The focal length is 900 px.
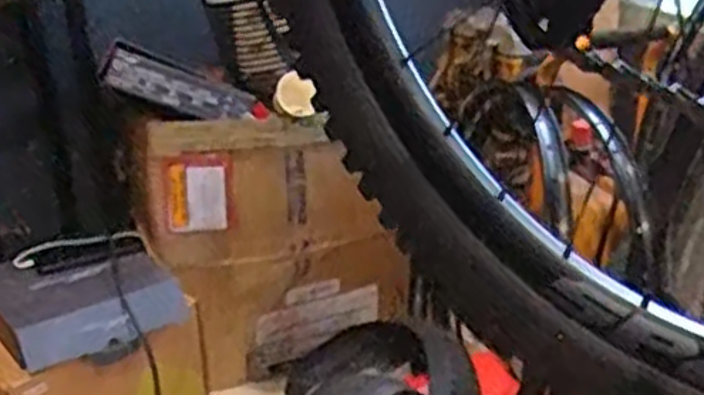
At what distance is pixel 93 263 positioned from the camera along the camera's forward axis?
4.689ft

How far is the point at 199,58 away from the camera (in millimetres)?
1640

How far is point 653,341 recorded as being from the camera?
0.448m

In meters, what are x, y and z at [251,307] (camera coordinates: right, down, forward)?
(-0.172, 0.188, 1.543)

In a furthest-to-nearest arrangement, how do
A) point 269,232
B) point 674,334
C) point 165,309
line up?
1. point 269,232
2. point 165,309
3. point 674,334

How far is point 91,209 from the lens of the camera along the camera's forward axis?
1906 millimetres

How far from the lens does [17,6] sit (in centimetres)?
146.4

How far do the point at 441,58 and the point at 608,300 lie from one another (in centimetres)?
128.9

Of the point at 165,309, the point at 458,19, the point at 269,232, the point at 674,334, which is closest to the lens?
the point at 674,334

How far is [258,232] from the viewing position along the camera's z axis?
149.4 centimetres

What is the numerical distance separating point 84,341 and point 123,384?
0.107m

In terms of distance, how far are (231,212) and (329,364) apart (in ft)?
1.073

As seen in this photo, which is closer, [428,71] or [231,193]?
[231,193]

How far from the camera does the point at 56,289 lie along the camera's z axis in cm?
141.3

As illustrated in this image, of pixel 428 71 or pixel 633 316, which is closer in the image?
pixel 633 316

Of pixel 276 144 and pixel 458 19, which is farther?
pixel 458 19

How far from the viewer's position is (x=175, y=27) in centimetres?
159.6

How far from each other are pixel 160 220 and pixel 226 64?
1.097 ft

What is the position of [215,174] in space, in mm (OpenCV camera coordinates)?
(-216, -37, 1440)

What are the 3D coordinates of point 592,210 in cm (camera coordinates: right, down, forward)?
(37.7, 2.1, 138.8)

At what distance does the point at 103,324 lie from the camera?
1.314 m

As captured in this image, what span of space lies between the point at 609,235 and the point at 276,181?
0.543m

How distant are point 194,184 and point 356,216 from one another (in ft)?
0.926
